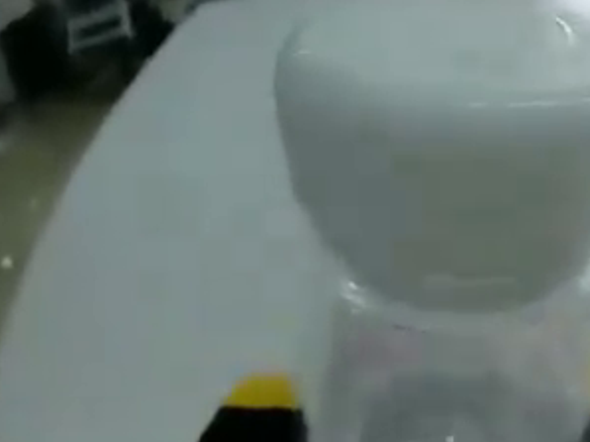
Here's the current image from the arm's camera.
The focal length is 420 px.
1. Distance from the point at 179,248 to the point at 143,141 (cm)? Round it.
Just about 17 centimetres.
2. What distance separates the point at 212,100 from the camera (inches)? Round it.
It's roughly 17 inches from the lens.
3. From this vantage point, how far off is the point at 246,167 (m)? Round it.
Depth: 0.33 metres.
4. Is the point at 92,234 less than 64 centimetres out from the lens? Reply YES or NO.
YES
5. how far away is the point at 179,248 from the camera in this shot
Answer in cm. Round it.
Its depth is about 28 centimetres.
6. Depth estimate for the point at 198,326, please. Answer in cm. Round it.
It's 23 centimetres away.
